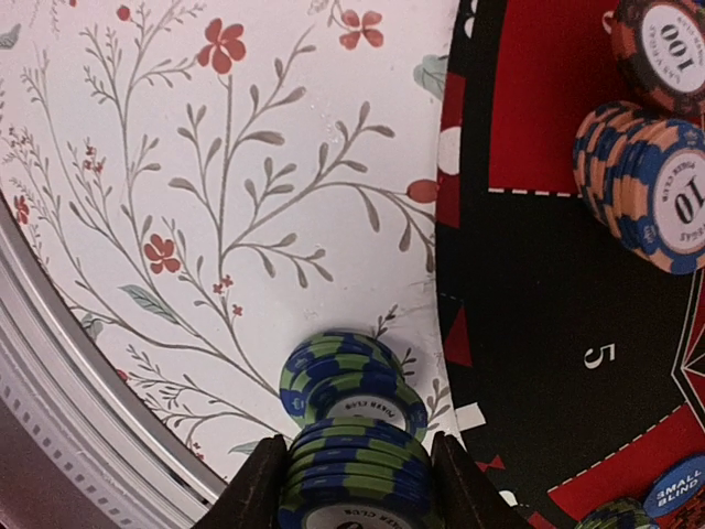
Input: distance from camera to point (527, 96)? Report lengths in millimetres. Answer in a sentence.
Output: The distance from the camera to point (527, 96) is 97 millimetres.
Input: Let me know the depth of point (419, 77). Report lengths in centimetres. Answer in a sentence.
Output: The distance from the camera to point (419, 77) is 10.2 centimetres.
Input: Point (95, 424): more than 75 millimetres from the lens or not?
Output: Yes
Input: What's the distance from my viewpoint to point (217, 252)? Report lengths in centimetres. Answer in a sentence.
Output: Seen from the camera, point (217, 252) lies at a depth of 12.4 centimetres.
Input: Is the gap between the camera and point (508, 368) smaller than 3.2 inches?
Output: No
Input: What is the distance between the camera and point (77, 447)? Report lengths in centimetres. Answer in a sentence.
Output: Measured from the camera, point (77, 447) is 16.9 centimetres away.
